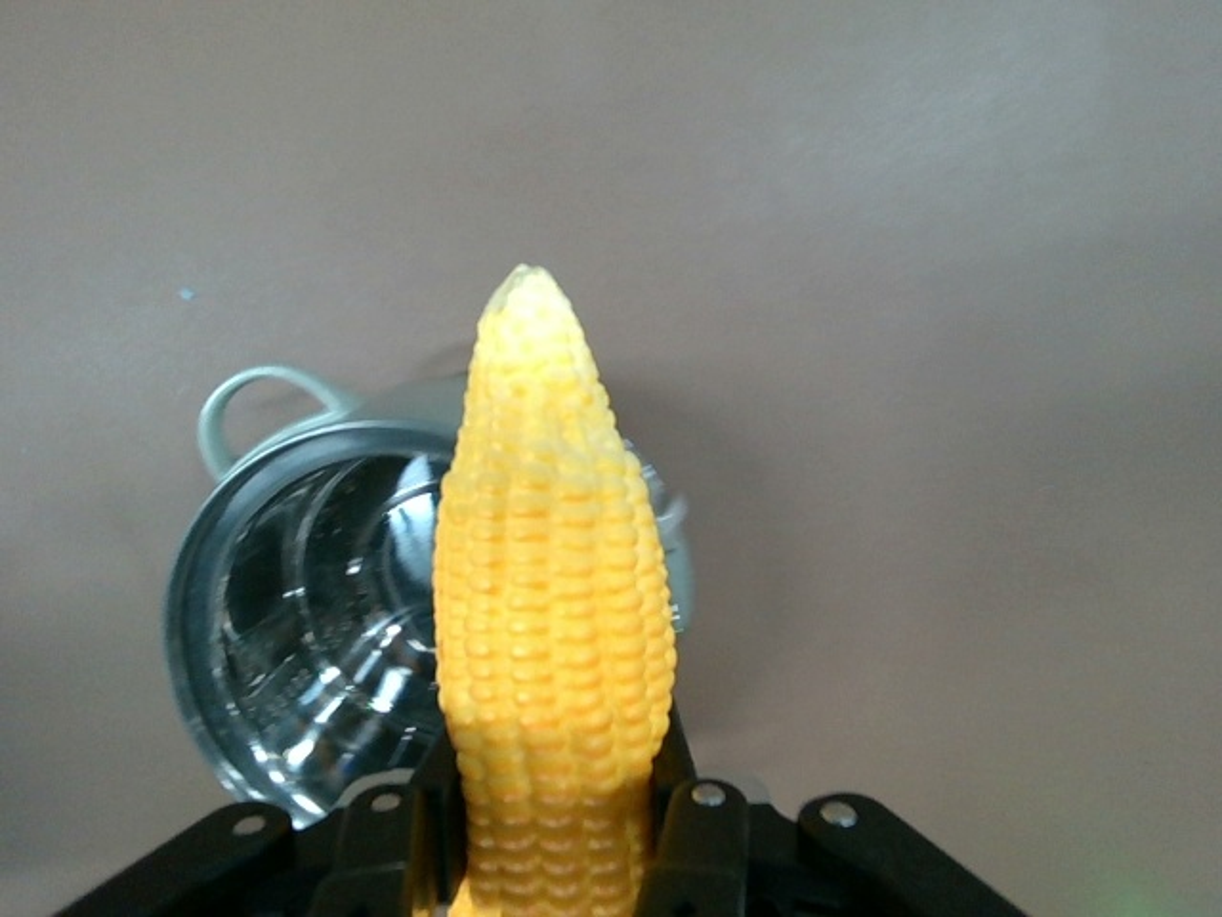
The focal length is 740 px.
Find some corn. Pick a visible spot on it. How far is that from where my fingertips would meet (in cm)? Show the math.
Where the fingertips would meet: pixel (567, 730), depth ≈ 16.4 cm
Corn: pixel (554, 631), depth ≈ 11.9 cm
Ahead = object depth − fingertip depth = 11.9 − 16.4 = -4.5 cm
Right of the fingertips ≈ 0.1 cm
Down from the fingertips ≈ -3.2 cm
Straight-line distance = √(ahead² + right² + down²) = √((-4.5)² + 0.1² + (-3.2)²) = 5.5 cm
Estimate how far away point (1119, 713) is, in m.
0.457
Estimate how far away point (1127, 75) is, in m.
0.376
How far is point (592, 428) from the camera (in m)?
0.128
